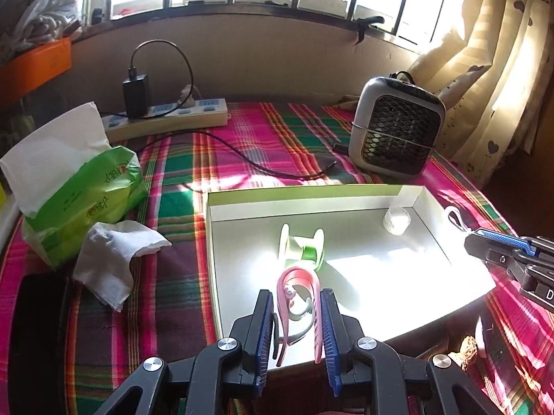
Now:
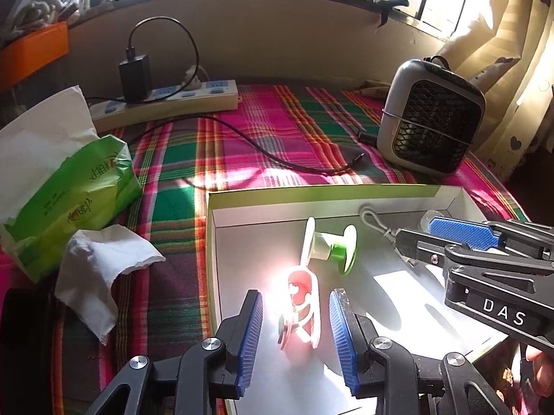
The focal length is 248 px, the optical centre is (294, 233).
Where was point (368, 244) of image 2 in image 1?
[339, 235]
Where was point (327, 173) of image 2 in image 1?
[304, 178]
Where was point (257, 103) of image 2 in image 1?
[244, 120]
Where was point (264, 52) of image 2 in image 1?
[251, 72]
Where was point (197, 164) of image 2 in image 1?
[194, 172]
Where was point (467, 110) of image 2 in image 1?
[427, 119]
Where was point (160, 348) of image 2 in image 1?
[167, 313]
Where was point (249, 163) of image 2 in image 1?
[238, 171]
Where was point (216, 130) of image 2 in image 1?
[209, 143]
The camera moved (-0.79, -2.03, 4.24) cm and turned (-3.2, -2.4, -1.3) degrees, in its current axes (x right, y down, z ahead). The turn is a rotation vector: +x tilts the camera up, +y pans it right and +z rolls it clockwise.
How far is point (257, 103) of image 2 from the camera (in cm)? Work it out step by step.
Match in image 1: (244, 120)
Lens distortion: too large to triangulate
Depth by eye ≈ 33.9 cm
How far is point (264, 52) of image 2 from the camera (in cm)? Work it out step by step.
Match in image 1: (251, 72)
Lens distortion: too large to triangulate
Depth by eye ≈ 39.7 cm
